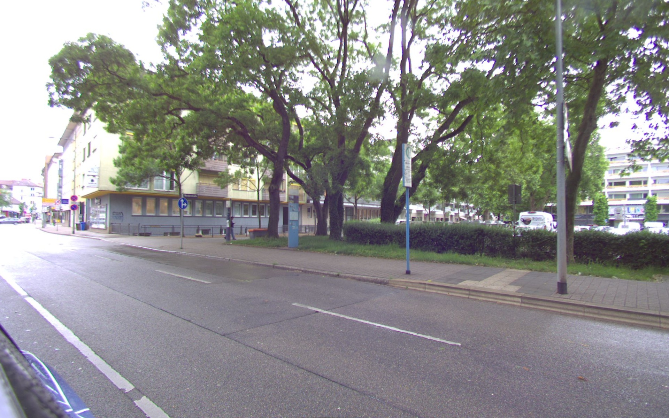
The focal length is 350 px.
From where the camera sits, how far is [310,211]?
53.4 metres

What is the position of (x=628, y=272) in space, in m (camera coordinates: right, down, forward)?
(7.77, 1.63, 9.02)

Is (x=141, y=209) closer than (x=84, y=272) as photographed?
No

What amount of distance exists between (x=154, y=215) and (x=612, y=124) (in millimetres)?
36483

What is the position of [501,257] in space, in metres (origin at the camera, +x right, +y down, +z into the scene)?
(6.33, 1.77, 12.78)

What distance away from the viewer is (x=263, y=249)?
17.2 m

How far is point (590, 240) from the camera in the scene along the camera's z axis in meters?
11.2

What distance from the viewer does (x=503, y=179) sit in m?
23.6

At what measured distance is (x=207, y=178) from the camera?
1540 inches

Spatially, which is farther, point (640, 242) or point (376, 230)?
point (376, 230)

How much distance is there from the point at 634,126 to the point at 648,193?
8844cm

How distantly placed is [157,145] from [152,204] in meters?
15.1

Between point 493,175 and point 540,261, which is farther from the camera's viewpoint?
point 493,175

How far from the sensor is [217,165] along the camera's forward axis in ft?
127

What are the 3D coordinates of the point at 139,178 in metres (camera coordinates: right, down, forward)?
(-13.56, -2.06, 24.86)

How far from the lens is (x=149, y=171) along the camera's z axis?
83.2ft

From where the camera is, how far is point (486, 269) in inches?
385

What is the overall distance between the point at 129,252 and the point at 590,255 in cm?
1927

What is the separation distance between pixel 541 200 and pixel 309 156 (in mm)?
45876

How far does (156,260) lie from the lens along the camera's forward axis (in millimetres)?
13153

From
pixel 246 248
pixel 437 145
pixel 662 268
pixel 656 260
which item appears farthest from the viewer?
pixel 437 145

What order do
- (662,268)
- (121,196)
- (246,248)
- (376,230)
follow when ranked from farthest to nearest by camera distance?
(121,196) → (246,248) → (376,230) → (662,268)

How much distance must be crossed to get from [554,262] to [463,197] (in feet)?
38.3
